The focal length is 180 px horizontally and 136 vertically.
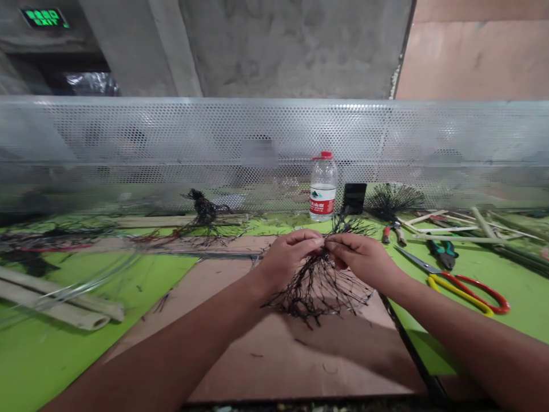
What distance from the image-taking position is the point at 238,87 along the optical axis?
2.05 m

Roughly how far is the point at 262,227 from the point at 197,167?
940 millimetres

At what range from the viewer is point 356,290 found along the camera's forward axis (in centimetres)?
32.9

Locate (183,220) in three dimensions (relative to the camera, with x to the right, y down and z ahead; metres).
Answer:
(-0.332, 0.071, 0.754)

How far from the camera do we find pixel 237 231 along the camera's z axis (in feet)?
2.10

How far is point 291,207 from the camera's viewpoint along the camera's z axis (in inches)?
32.54

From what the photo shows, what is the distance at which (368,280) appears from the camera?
22.4 cm

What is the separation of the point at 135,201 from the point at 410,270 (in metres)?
1.23

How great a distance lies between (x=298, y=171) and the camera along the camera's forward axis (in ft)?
3.52

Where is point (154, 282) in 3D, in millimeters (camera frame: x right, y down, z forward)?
(-252, 219, 443)

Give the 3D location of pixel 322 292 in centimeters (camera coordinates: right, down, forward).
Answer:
(9.6, 22.6, 34.1)

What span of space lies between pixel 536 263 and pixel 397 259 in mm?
343

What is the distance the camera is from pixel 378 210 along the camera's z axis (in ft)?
2.09

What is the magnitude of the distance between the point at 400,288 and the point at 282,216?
554 mm

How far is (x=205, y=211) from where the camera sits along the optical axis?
0.64 m

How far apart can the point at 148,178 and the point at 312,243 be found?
1655 mm

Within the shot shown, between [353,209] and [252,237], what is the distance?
538 millimetres

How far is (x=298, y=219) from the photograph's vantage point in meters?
0.70
